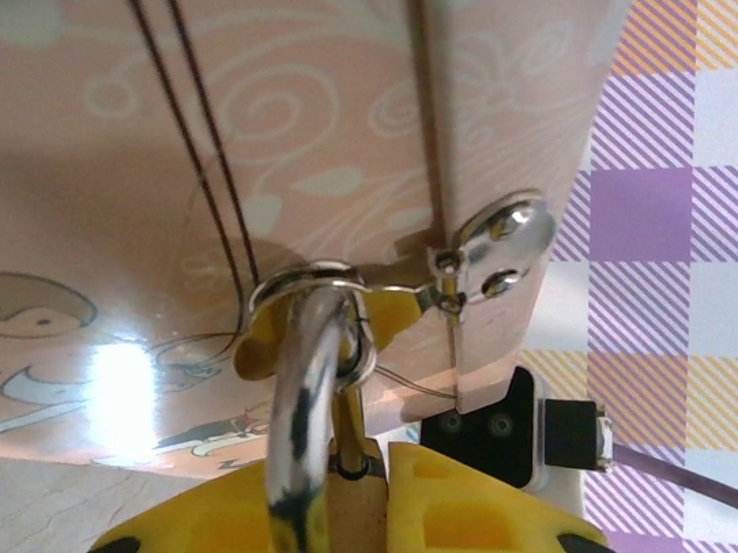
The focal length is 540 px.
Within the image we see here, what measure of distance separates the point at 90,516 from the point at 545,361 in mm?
444

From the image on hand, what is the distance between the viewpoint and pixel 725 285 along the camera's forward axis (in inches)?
19.94

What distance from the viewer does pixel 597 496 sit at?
52.9 centimetres

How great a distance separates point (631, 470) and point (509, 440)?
1.376 feet

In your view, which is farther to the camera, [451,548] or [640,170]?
[640,170]

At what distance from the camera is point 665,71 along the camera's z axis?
1.671 feet

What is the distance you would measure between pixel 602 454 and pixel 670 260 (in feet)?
1.30

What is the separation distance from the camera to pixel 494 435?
186 millimetres

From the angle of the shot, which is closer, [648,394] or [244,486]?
[244,486]

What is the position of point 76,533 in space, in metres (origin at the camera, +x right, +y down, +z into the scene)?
(-0.106, 0.093, 0.187)

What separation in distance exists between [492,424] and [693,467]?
1.447 feet

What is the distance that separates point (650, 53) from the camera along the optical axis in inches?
20.11

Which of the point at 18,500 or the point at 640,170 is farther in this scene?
the point at 640,170

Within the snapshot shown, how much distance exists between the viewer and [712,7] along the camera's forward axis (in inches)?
19.69

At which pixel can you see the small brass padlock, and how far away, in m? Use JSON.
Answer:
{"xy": [360, 520], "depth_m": 0.076}

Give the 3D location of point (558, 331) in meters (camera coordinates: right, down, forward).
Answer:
(0.186, 0.054, 0.536)

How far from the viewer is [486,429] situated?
188 millimetres

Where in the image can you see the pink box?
[180, 154]

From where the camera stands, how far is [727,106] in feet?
1.64
